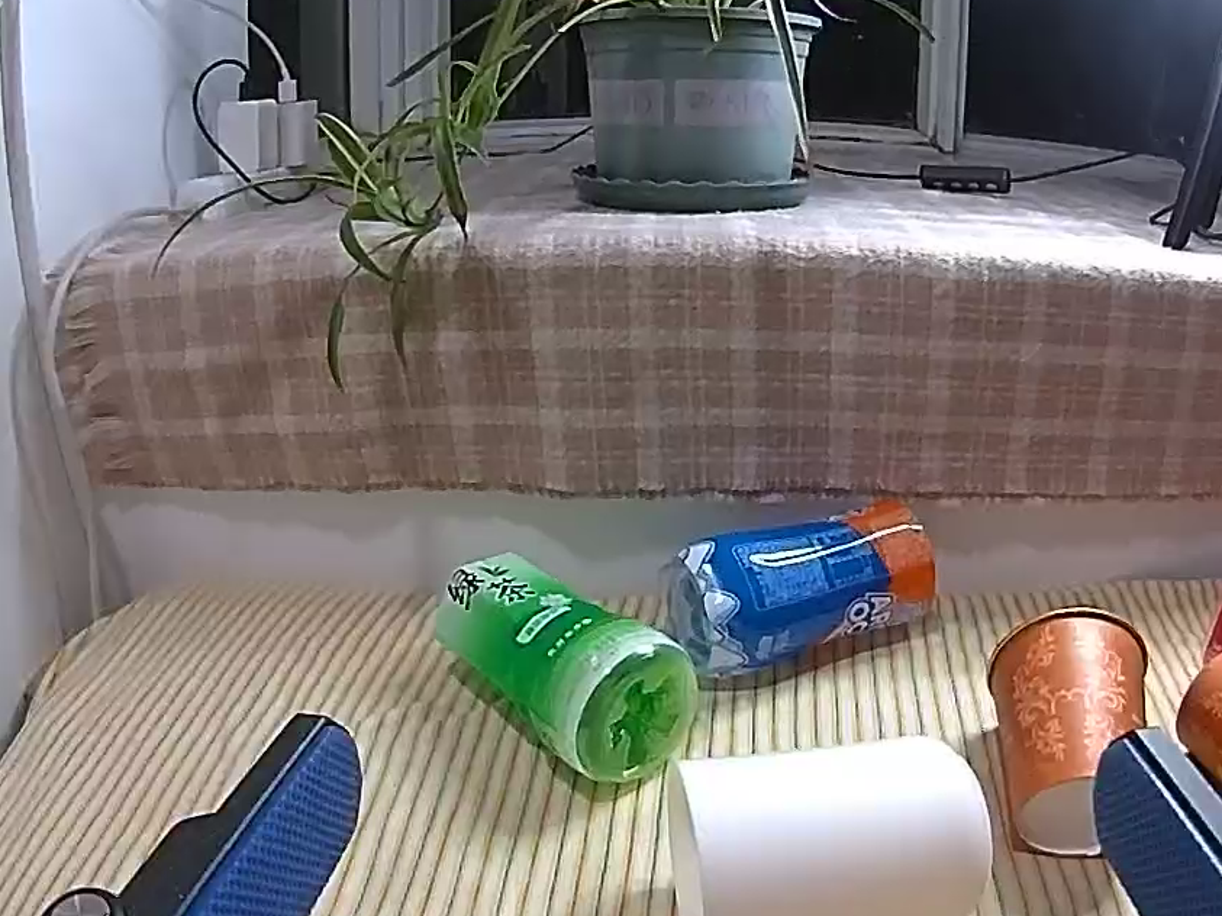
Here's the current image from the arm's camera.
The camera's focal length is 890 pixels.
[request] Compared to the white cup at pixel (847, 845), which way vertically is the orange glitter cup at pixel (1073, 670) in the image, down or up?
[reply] up
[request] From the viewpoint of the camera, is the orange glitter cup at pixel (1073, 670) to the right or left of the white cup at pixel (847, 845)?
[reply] right
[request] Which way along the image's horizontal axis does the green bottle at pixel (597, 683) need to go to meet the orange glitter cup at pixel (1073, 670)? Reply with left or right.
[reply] right
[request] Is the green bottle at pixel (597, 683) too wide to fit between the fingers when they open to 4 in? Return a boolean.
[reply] false
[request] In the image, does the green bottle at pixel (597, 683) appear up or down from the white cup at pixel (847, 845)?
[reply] up
